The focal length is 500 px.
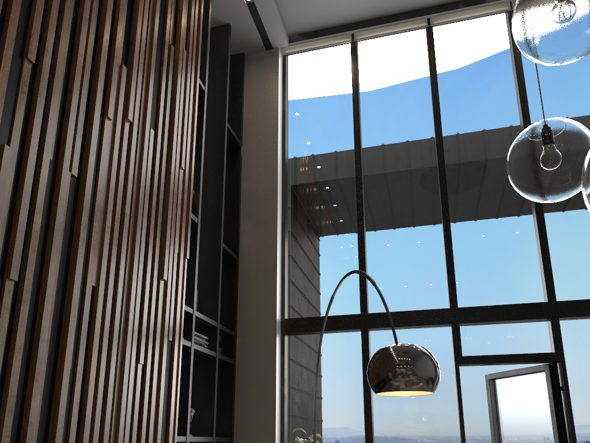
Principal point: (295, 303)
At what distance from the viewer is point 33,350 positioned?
88.8 inches

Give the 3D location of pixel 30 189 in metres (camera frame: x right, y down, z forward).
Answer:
(-1.19, -0.51, 2.27)

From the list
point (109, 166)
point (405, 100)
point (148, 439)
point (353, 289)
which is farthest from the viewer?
point (405, 100)

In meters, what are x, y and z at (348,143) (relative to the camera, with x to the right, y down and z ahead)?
(0.60, -1.79, 5.66)

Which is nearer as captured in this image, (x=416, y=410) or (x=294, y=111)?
(x=416, y=410)

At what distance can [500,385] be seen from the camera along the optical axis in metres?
5.11

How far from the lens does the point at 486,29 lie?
559cm

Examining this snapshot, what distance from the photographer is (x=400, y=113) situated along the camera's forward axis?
18.3ft

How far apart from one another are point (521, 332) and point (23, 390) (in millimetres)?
4125

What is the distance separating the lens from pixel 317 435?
4925 millimetres

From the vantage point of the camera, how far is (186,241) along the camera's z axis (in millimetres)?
3797

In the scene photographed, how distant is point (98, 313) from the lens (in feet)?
8.83

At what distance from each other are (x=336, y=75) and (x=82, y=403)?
193 inches

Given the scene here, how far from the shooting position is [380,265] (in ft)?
17.1

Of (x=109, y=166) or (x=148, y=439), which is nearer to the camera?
(x=109, y=166)

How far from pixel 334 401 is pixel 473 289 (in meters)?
1.74

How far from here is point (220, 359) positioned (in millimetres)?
4736

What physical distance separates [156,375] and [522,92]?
4587 millimetres

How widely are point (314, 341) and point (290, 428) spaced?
897 millimetres

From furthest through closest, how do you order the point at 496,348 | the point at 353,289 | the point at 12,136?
the point at 353,289
the point at 496,348
the point at 12,136

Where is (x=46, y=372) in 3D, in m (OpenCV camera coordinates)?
(-1.15, 0.32, 2.34)

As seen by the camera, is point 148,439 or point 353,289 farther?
point 353,289

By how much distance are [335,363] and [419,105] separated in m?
2.98
